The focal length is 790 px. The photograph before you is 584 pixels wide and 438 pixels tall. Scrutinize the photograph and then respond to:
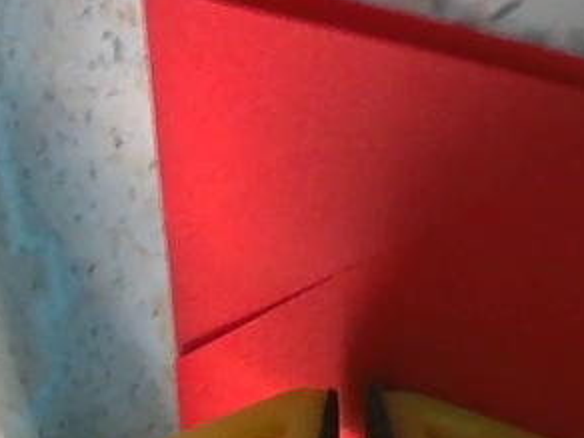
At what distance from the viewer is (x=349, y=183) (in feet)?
0.27

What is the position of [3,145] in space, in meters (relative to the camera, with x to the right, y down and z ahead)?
(-0.058, -0.015, 0.162)

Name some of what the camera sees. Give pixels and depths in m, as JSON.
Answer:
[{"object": "paper", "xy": [501, 209], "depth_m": 0.069}]

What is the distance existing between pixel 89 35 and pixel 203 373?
5.4 cm

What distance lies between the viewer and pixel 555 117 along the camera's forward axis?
6.3 cm

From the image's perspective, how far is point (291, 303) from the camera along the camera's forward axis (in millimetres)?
97

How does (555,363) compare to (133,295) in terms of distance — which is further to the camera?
(133,295)

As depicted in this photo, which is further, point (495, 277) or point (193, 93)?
point (193, 93)

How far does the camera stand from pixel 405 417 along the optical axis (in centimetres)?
8.1

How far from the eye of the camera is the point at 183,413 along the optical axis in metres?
0.13

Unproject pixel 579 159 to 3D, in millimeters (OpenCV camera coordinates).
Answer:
(23, -5, 62)

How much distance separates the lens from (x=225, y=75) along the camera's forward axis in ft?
0.29

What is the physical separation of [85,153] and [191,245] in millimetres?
38

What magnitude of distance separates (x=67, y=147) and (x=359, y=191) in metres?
0.07

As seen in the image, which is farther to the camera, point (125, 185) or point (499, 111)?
point (125, 185)

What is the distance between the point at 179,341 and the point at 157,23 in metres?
0.05

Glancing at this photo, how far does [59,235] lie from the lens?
0.15 meters

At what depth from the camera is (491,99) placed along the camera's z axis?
0.219 ft
